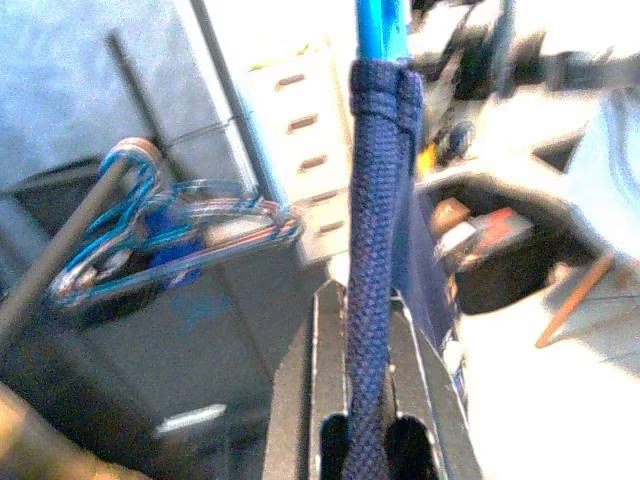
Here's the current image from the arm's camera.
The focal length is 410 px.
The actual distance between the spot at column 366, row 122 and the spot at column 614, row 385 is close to 48 inches.
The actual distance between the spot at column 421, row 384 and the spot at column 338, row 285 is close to 1 inch.
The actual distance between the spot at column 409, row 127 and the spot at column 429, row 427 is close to 2 inches.
